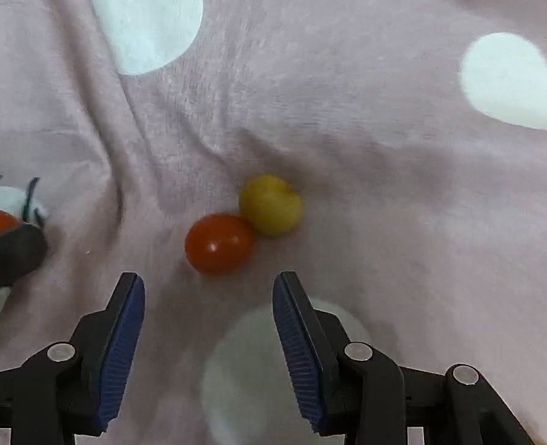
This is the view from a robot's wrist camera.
**how far between point x=343, y=302 and point x=419, y=398
In centimetres, please. Just the number.**
7.6

**Tell me the distance between the camera and point x=37, y=32. In centimetres, please. Just the number.**
14.7

**Is point x=55, y=297 or is point x=387, y=47 the farther one from the camera?**
point x=387, y=47

